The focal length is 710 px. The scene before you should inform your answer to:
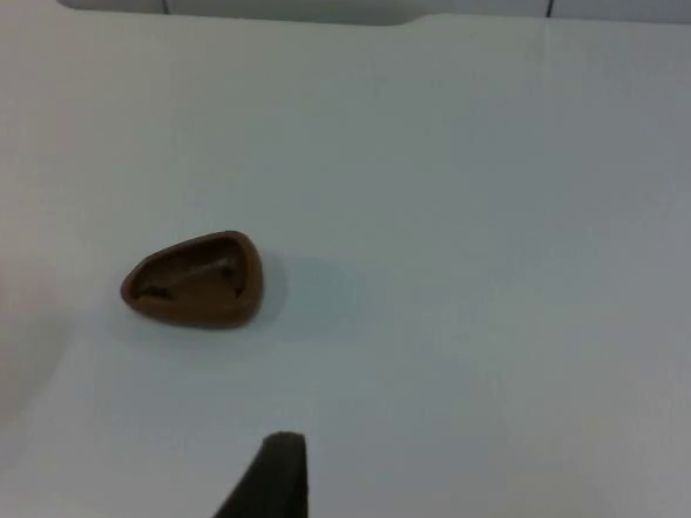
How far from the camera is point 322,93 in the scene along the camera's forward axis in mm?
661

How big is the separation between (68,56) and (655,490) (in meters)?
0.63

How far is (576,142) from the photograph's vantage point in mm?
602

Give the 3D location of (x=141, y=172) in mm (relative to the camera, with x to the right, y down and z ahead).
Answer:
(-168, -71, 594)

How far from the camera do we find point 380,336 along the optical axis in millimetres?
474

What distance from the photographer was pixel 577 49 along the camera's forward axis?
0.69m

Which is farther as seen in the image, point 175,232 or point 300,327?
point 175,232

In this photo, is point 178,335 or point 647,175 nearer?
point 178,335

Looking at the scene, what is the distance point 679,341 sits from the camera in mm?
465

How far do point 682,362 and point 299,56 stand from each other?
44.2 cm

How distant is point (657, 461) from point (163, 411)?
0.29m

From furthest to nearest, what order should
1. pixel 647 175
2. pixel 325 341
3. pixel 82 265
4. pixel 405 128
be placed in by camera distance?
1. pixel 405 128
2. pixel 647 175
3. pixel 82 265
4. pixel 325 341

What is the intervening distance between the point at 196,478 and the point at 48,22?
0.56 metres

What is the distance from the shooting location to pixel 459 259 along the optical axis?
0.52 metres

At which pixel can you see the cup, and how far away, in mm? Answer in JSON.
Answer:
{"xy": [194, 280], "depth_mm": 503}

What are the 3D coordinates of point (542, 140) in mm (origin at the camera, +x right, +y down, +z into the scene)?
(164, -99, 606)

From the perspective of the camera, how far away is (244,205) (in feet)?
1.85

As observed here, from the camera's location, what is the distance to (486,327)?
47.6cm
